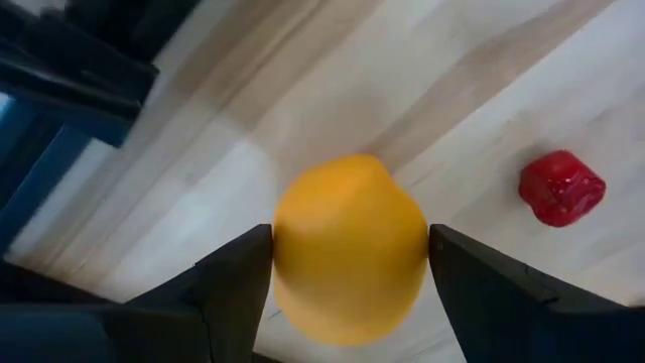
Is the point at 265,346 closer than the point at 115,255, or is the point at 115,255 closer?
the point at 115,255

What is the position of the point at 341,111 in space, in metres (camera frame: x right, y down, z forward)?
(0.006, -0.025, 0.113)

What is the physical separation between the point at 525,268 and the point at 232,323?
0.219 feet

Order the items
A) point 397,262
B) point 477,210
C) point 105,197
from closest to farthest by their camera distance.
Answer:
point 397,262 < point 105,197 < point 477,210

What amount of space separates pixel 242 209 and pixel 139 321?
3.57 inches

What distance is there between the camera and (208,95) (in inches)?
4.10

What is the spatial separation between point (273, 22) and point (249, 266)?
6.9 cm

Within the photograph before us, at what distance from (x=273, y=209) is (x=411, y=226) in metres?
0.056

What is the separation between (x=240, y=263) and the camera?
0.076m

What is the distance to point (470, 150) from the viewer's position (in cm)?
12.9

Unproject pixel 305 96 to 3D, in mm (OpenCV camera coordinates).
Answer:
(-6, -29, 108)

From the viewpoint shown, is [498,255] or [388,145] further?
[388,145]

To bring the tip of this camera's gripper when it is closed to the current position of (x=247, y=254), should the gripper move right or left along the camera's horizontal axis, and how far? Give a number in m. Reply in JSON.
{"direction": "left", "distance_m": 0.029}

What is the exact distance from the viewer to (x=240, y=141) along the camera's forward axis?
11.5 cm

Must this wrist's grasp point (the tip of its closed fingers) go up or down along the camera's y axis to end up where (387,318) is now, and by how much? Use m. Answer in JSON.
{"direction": "down", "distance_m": 0.025}

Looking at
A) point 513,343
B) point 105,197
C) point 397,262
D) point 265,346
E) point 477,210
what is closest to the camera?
point 513,343

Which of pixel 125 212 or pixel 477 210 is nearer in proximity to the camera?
pixel 125 212

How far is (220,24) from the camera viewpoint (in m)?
0.094

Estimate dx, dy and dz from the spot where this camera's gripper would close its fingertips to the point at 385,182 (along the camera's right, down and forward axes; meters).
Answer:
(0.010, -0.020, 0.000)

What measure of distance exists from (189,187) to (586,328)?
11.8 centimetres

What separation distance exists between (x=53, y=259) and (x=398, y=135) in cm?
15.0

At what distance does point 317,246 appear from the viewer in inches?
3.99

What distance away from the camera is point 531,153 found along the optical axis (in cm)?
13.5

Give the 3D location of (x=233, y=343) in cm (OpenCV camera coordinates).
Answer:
(-2.0, 3.5, 7.2)

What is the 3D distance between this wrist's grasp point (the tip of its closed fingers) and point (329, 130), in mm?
40

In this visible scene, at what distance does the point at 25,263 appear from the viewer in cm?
13.4

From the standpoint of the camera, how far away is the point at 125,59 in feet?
0.245
